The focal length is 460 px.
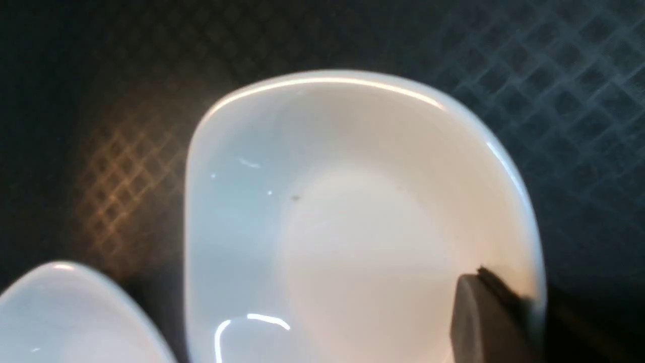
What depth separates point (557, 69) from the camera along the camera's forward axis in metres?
0.15

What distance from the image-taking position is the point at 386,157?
159 millimetres

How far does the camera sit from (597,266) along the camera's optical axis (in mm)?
145

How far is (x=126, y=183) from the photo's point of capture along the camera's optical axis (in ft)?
0.71

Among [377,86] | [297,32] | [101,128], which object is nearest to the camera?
[377,86]

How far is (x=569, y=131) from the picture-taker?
14.9 centimetres

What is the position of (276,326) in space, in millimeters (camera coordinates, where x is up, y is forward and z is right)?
(-54, 182, -22)

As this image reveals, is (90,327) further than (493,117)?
Yes

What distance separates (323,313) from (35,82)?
19.4 centimetres

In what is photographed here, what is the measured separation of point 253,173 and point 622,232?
0.416 feet

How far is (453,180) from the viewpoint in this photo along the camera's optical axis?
147 mm

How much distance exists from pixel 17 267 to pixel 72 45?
12.0 cm

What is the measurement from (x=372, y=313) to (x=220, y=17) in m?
0.14

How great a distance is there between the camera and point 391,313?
0.17 m

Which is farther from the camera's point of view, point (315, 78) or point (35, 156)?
point (35, 156)

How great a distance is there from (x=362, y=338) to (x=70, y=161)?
0.17 metres

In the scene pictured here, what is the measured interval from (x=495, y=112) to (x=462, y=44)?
0.089 ft

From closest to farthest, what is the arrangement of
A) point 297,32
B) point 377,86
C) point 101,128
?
point 377,86, point 297,32, point 101,128

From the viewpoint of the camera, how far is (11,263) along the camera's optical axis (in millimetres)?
244

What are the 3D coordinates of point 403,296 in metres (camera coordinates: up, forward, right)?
(-0.038, 0.162, 0.026)

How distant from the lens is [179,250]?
0.20m

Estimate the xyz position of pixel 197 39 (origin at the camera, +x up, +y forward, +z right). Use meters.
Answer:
(0.066, 0.203, -0.059)
